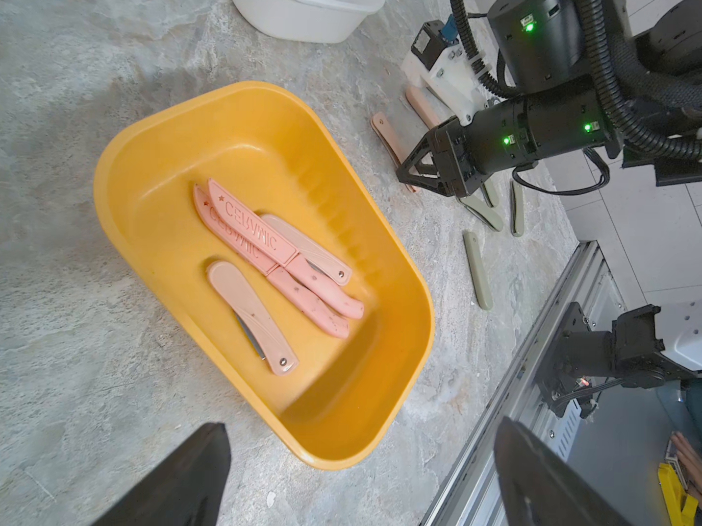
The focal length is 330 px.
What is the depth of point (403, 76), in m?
0.438
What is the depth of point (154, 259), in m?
0.228
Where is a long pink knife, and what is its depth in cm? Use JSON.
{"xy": [235, 212], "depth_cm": 25.1}
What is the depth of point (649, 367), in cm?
42.0
